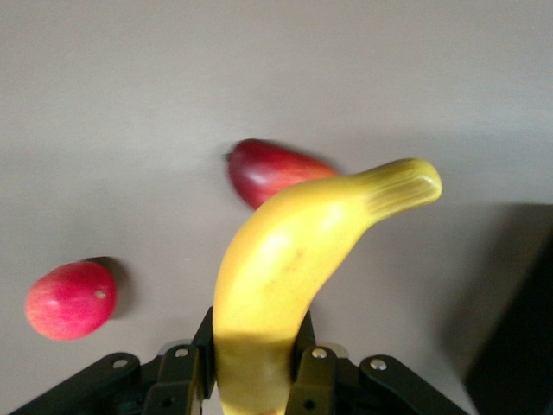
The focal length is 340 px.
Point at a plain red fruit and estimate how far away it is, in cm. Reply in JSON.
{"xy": [73, 298], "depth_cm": 31.3}
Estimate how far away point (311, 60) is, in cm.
31.2
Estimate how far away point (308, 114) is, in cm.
32.2
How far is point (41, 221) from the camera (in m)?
0.365
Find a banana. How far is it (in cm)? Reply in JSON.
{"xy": [295, 241], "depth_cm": 11.2}
